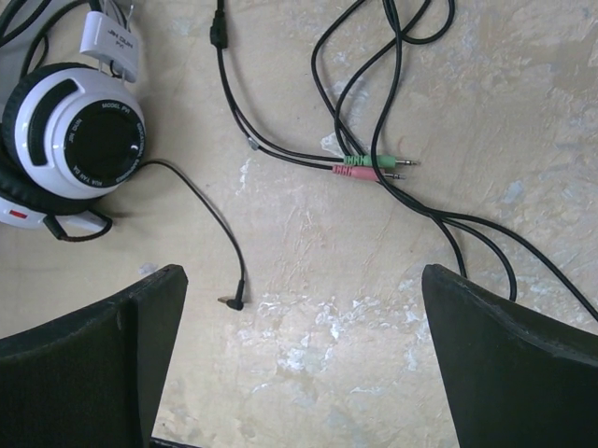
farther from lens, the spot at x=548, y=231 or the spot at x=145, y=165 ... spot at x=145, y=165
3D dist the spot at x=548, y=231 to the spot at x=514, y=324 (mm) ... 182
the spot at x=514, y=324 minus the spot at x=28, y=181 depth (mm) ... -213
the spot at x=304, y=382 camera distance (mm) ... 306
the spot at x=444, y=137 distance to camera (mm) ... 259
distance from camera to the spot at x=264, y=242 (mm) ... 314
